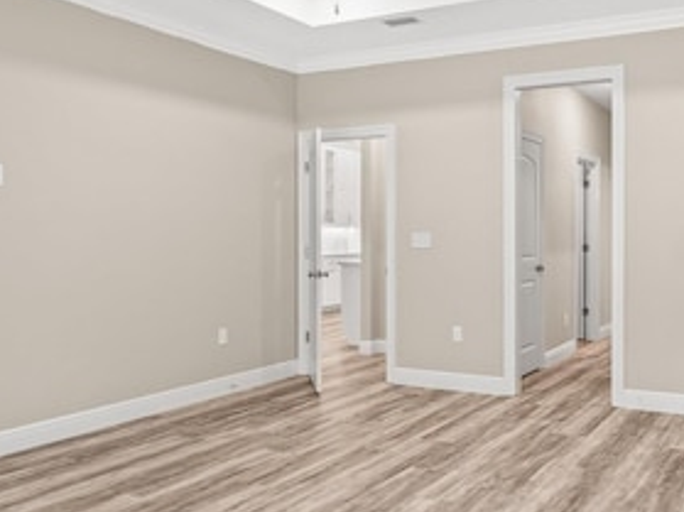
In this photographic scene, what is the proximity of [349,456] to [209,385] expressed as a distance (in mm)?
1948

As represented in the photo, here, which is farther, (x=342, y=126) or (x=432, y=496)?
(x=342, y=126)

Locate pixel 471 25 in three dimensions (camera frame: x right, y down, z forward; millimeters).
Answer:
(1035, -1814, 5065)

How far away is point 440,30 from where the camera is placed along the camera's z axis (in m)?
5.24

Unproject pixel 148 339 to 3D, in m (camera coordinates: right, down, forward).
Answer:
(-1.34, 0.60, 5.29)

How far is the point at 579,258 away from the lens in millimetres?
7467

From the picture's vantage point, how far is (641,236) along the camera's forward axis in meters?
4.61

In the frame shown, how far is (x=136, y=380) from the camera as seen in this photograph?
17.1ft

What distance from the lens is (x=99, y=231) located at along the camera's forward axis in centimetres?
498

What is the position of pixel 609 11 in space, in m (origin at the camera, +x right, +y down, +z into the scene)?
(1.95, -1.79, 4.50)

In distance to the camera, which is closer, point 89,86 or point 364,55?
point 89,86

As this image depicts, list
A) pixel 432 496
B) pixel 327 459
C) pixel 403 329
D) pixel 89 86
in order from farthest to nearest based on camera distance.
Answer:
pixel 403 329 → pixel 89 86 → pixel 327 459 → pixel 432 496

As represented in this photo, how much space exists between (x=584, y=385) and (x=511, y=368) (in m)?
0.76

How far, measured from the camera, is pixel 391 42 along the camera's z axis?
5.66m

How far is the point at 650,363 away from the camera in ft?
15.0

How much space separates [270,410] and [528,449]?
6.73 ft

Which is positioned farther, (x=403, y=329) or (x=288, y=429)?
(x=403, y=329)

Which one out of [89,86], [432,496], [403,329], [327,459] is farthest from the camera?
[403,329]

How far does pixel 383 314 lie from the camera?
7457mm

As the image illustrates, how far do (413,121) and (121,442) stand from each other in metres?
3.26

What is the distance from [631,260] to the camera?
4.63m

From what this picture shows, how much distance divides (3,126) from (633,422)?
4.44 m

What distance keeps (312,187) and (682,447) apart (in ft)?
12.0
